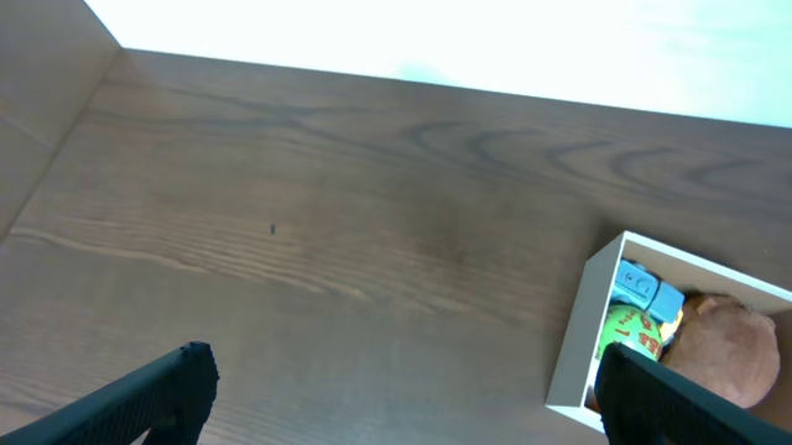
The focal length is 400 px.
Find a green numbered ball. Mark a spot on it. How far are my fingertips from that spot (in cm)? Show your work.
Where the fingertips would meet: at (395, 365), depth ≈ 9.5 cm
Green numbered ball: at (631, 328), depth ≈ 38.7 cm
Forward = object depth - fingertip depth = 38.7 - 9.5 = 29.2 cm
Right of the fingertips ≈ 22.7 cm
Down from the fingertips ≈ 6.8 cm
Straight-line distance = √(forward² + right² + down²) = √(29.2² + 22.7² + 6.8²) = 37.6 cm
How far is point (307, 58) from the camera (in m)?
0.63
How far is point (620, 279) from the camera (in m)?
0.43
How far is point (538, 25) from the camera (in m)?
0.51
